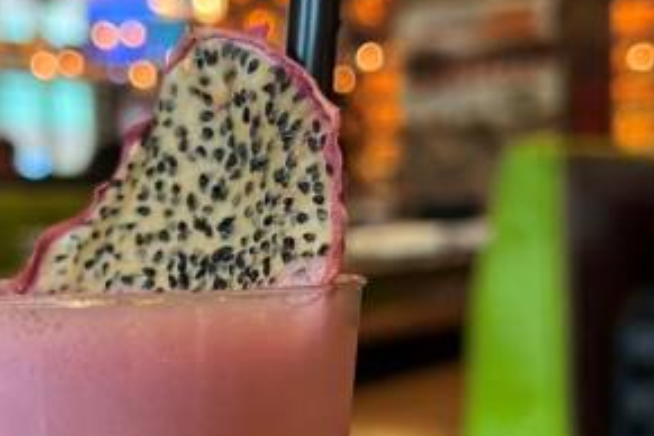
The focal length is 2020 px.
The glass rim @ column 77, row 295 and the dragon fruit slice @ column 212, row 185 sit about 5.5 centimeters from each other.
